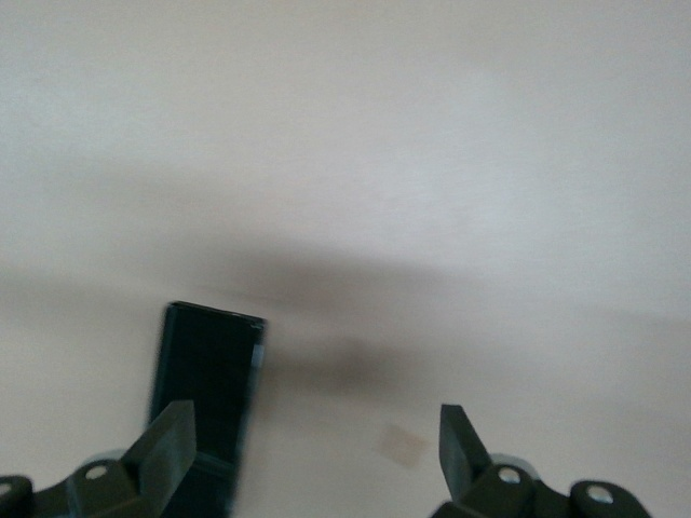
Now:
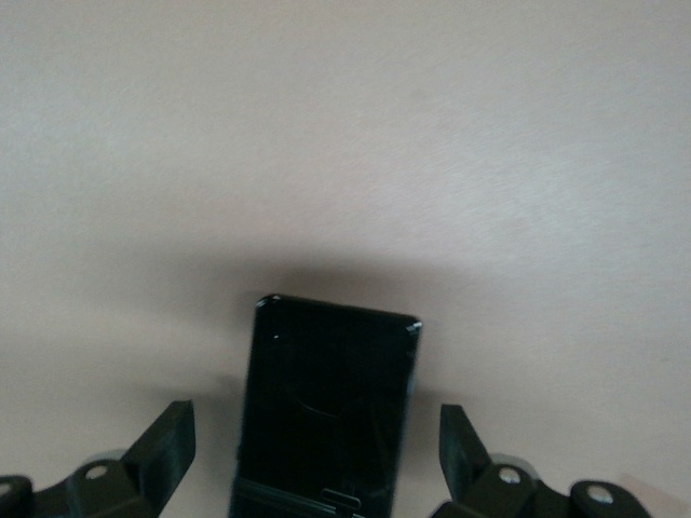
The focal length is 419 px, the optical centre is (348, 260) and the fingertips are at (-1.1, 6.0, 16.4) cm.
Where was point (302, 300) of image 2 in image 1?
[193, 305]
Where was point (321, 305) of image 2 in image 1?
[204, 310]
